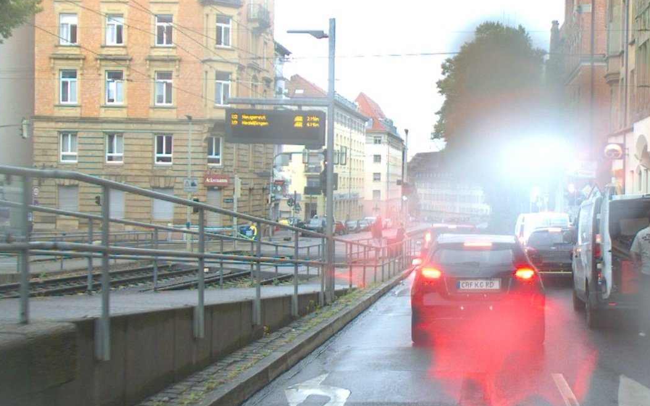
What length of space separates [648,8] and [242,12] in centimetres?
4137

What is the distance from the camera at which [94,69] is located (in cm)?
6692

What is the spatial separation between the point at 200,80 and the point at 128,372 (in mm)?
59326

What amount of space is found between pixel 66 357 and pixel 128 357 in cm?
131

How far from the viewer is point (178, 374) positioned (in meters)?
8.67

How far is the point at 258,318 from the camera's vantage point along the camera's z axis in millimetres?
11587

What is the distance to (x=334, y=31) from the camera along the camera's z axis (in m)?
16.8

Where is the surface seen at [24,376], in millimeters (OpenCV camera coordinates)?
(-1630, 899, 5597)

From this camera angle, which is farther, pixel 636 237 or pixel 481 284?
pixel 636 237

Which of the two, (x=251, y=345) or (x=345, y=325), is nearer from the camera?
(x=251, y=345)

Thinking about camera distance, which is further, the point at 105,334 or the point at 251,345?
the point at 251,345

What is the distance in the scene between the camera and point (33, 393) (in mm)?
5631

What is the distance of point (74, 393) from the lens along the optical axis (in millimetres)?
6234

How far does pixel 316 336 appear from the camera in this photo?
1276 centimetres

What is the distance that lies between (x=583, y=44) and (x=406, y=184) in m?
29.9

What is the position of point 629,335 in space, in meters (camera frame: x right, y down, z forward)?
(4.36, 1.82, 13.92)

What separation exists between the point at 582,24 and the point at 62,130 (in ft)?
117

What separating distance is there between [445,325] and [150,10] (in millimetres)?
56893

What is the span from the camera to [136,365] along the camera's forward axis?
7.59 meters

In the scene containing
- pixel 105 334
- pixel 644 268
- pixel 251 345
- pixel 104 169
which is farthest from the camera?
pixel 104 169

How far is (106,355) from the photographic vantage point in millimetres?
6915

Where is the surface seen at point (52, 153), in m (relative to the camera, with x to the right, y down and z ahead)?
(-17.73, -3.09, 67.29)

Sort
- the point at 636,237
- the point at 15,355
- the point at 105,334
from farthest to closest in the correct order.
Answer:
the point at 636,237
the point at 105,334
the point at 15,355
